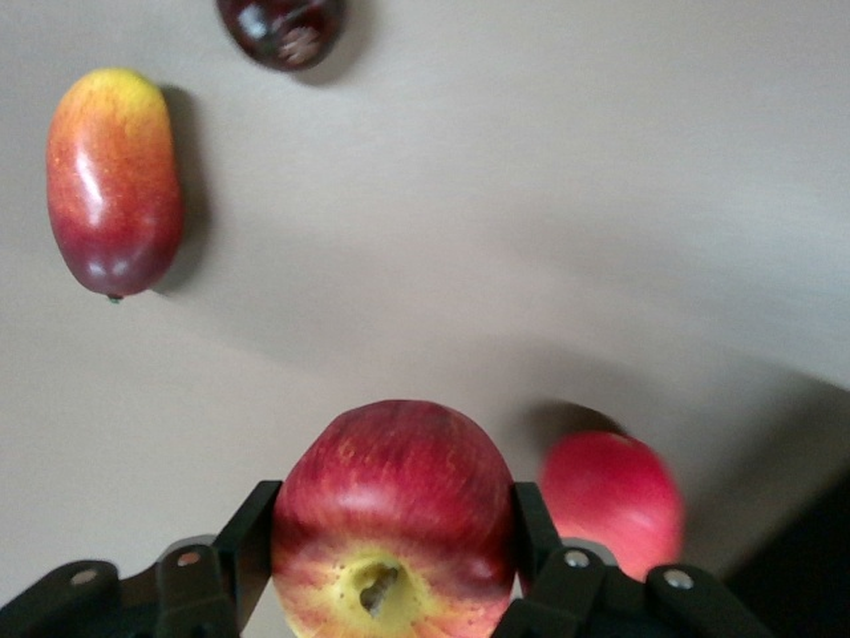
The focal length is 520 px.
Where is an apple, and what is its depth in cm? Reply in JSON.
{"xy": [395, 511], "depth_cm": 12.5}
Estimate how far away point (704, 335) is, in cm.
28.6
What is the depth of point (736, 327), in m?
0.283
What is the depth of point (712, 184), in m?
0.264
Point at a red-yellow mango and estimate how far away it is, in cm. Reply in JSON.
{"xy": [113, 180], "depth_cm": 25.7}
